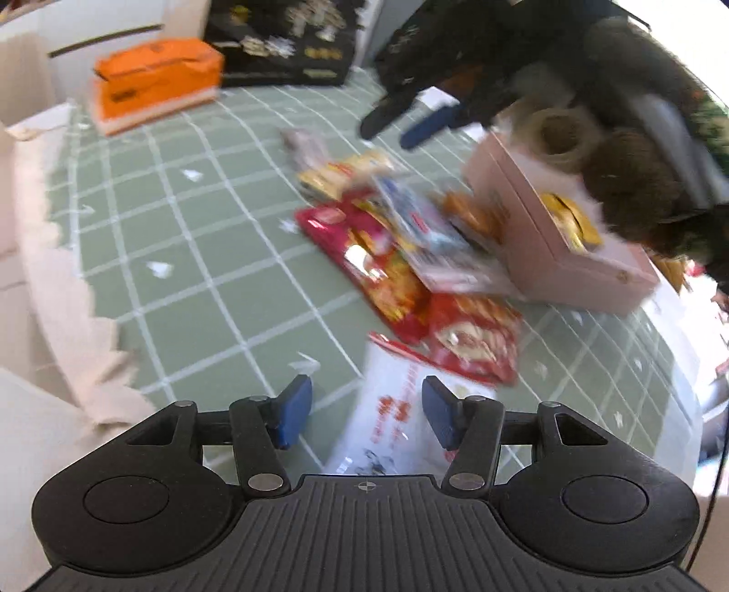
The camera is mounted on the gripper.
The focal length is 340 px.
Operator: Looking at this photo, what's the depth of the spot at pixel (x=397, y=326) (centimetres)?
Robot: 22.0 centimetres
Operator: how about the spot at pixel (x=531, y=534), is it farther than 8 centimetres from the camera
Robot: no
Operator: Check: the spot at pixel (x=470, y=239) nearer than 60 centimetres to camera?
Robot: yes
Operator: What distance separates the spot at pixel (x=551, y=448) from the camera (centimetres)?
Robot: 6.8 centimetres
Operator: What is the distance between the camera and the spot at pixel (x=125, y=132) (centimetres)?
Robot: 26.8 centimetres
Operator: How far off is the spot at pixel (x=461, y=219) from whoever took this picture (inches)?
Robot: 11.2 inches
